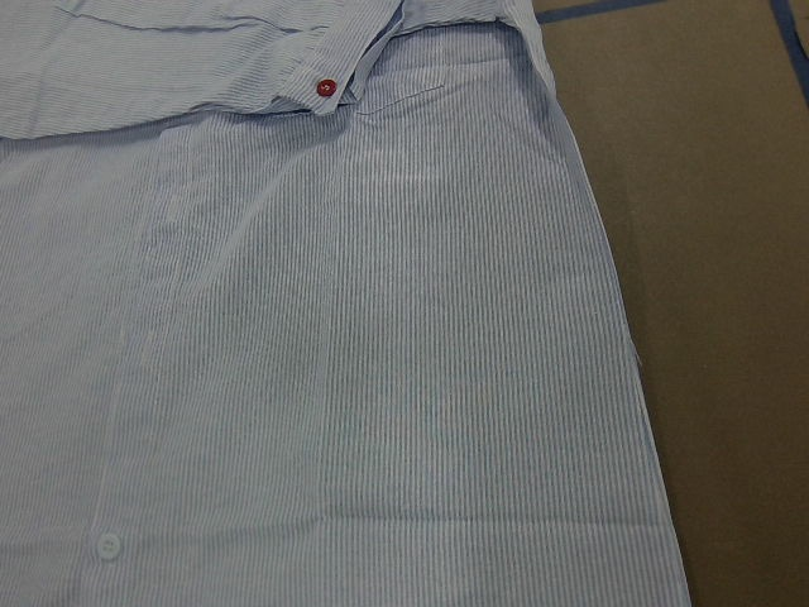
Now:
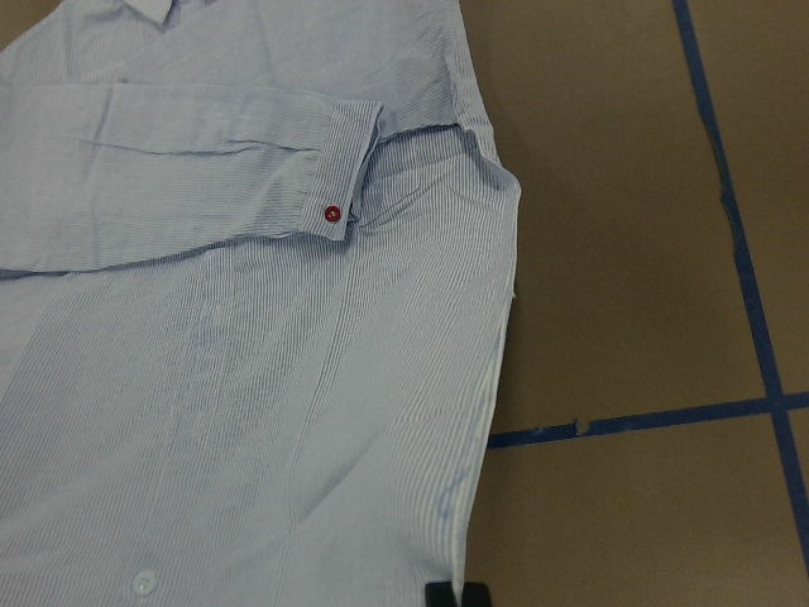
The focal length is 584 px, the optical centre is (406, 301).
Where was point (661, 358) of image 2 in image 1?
out of view
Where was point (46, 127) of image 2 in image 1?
out of view
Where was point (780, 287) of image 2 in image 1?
out of view
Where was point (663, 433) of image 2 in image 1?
out of view
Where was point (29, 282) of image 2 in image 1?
out of view
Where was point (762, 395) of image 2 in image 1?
out of view
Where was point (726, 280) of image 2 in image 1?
out of view
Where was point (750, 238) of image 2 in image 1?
out of view
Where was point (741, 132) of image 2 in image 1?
out of view
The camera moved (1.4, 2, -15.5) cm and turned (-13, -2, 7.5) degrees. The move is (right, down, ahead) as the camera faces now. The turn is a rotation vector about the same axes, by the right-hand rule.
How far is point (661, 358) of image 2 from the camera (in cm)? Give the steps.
Match in image 1: out of view, so can't triangulate
Depth ≈ 40.0 cm
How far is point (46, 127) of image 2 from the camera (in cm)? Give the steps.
Match in image 1: out of view, so can't triangulate
Depth ≈ 56.9 cm
